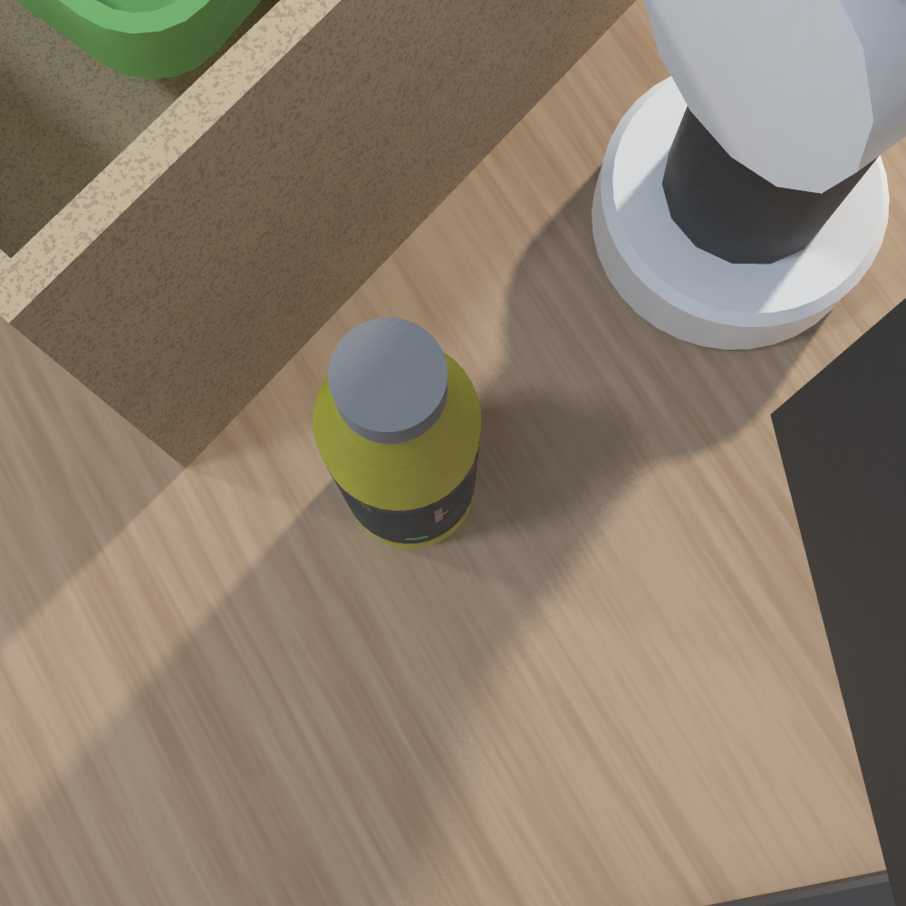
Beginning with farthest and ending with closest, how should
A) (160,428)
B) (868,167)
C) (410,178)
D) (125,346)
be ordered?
(410,178), (160,428), (868,167), (125,346)

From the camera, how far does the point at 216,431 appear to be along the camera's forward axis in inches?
16.37

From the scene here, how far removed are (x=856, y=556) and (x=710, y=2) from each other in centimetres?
14.4

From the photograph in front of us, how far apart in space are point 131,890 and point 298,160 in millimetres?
262

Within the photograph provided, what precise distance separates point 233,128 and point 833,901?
321mm

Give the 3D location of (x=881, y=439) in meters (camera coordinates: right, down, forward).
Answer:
(0.090, -0.003, 0.226)

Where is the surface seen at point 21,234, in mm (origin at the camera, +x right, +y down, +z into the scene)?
(-175, -89, 434)

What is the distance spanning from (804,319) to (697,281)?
4.3cm

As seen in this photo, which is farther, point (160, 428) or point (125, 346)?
point (160, 428)

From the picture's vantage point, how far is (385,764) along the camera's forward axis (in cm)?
39.3

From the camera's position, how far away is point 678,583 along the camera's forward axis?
0.407 metres

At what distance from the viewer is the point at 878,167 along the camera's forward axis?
406 millimetres

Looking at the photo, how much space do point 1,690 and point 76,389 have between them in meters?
0.118

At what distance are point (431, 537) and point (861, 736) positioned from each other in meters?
0.170

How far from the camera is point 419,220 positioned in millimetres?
434

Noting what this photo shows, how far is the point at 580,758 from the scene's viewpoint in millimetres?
393

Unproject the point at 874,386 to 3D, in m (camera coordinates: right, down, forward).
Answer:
(0.089, -0.014, 0.225)

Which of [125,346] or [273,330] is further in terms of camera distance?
[273,330]

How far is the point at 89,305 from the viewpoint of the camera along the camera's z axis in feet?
0.899

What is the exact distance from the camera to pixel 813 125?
10.57 inches

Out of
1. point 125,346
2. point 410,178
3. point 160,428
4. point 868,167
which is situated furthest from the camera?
point 410,178

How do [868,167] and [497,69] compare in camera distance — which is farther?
[497,69]

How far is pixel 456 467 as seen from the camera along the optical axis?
306 mm
